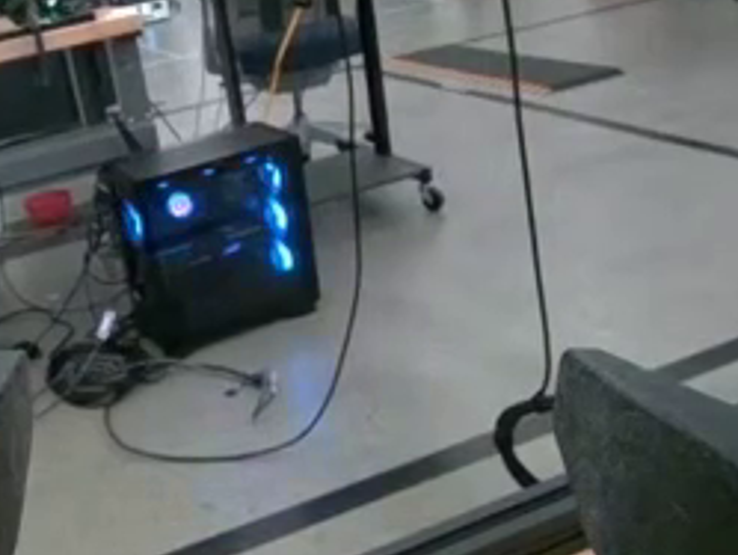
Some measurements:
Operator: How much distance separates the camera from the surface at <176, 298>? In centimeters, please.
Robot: 208.7 centimeters.
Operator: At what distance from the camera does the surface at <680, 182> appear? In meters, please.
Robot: 2.630 meters.
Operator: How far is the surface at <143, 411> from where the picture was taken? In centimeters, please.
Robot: 188.5 centimeters.
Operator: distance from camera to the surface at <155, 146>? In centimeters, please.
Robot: 216.5 centimeters.
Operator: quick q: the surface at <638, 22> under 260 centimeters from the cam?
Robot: No.
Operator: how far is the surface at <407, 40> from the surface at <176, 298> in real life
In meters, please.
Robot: 2.550 meters.
